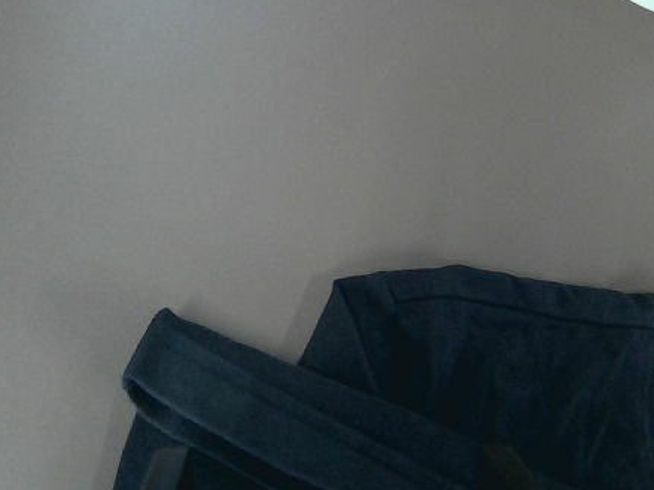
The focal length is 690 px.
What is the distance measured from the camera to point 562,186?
1.074ft

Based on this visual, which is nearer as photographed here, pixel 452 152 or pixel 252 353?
pixel 252 353

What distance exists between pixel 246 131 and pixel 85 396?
0.397 feet

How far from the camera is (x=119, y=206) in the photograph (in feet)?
0.843

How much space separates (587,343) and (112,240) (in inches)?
7.93

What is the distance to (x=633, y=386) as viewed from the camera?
304mm

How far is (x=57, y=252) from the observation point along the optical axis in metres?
0.244

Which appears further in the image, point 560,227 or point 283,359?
point 560,227

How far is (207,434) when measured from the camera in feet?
0.770

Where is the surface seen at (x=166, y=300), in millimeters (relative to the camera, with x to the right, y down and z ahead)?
(-59, 20, 252)

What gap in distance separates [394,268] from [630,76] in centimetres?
17.2

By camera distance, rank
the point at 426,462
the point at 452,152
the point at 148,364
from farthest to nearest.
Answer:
the point at 452,152 > the point at 426,462 > the point at 148,364

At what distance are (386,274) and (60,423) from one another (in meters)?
0.135

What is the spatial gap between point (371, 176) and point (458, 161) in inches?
1.70

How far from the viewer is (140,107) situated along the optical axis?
0.271 metres

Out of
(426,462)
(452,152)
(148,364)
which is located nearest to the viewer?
(148,364)

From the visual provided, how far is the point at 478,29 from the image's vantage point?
33.4cm

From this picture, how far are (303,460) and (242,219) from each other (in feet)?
0.307

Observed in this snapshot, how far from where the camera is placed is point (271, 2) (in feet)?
0.988

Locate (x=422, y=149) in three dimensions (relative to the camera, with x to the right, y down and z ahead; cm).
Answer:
(4.2, -4.2, 30.8)

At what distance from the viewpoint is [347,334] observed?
27.1 centimetres

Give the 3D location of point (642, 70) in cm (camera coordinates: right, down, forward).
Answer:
(16.0, -8.9, 36.0)

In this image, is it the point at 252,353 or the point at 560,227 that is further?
the point at 560,227
